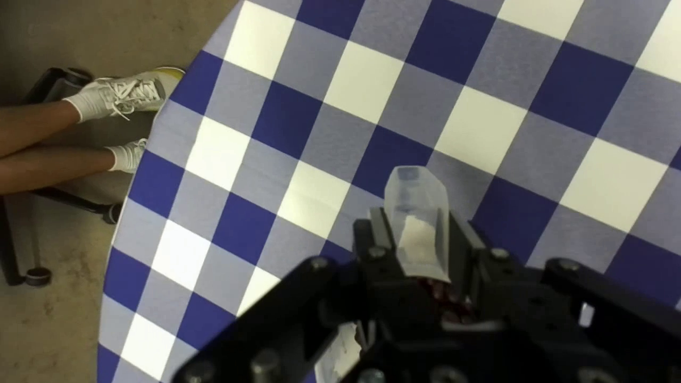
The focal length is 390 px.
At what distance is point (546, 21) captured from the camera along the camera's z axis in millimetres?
227

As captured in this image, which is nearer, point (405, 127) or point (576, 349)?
point (576, 349)

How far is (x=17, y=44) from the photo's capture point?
1.232m

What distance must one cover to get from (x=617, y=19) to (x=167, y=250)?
0.337 m

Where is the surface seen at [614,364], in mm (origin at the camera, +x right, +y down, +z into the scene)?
(53, 33, 76)

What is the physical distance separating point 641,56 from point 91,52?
4.417 ft

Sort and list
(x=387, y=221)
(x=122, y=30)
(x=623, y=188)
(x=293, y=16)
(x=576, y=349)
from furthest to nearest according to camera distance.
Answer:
(x=122, y=30)
(x=293, y=16)
(x=623, y=188)
(x=387, y=221)
(x=576, y=349)

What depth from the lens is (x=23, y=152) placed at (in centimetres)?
86.5

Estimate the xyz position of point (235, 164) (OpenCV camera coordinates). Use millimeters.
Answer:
(-76, -20, 287)

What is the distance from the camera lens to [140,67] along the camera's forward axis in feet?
3.651

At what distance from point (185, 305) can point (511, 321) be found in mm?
279

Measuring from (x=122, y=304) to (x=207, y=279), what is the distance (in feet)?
0.286

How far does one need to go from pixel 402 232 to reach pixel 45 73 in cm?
136.6

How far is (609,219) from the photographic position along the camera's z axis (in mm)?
229

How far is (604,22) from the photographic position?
219 millimetres

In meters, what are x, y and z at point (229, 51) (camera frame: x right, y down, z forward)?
(-0.079, -0.100, 0.280)

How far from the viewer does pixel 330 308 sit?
0.109 meters

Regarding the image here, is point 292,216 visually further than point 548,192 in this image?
Yes

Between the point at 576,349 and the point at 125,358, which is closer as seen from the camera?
the point at 576,349

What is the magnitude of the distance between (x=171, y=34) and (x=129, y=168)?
1.278ft

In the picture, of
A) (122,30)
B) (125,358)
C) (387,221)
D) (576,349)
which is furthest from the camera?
(122,30)

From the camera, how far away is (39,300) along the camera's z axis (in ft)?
4.327

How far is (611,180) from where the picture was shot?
0.743ft
